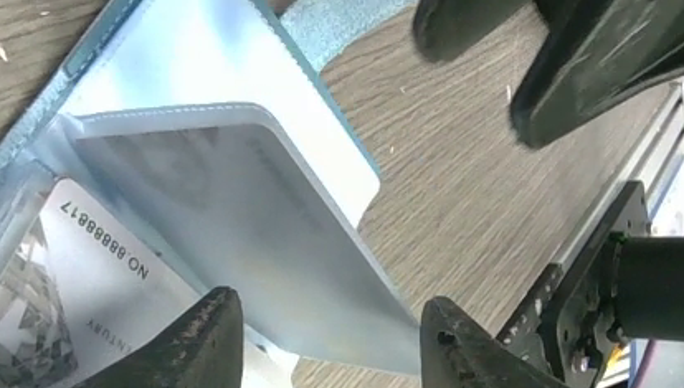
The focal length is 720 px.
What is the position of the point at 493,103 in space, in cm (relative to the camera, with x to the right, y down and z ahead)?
(6.9, -4.1, 32.9)

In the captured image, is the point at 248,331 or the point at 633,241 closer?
the point at 248,331

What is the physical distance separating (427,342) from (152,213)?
6.4cm

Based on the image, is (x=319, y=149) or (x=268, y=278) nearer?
(x=268, y=278)

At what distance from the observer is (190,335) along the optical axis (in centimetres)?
11.3

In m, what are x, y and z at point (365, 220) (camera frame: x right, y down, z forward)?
(0.008, 0.009, 0.243)

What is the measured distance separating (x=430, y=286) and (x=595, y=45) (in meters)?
0.16

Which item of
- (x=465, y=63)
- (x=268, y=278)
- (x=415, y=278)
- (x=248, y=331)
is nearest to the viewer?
(x=268, y=278)

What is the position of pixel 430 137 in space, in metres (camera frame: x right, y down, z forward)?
(0.034, -0.022, 0.280)

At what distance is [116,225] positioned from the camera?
14.3cm

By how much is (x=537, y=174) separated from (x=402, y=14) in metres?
0.14

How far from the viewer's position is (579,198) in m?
0.42

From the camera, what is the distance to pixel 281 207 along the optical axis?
0.417ft

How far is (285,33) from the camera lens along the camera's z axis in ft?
0.65

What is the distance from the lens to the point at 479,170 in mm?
316

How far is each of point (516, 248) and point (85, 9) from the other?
0.804ft

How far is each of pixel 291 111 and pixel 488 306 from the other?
0.16 meters

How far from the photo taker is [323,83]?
0.23 meters

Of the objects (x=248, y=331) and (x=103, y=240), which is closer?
(x=103, y=240)

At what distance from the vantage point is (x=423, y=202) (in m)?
0.28

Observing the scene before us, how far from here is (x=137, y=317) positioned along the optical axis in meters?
0.14

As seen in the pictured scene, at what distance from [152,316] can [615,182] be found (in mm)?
412

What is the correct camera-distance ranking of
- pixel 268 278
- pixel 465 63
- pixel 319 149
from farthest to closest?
pixel 465 63
pixel 319 149
pixel 268 278
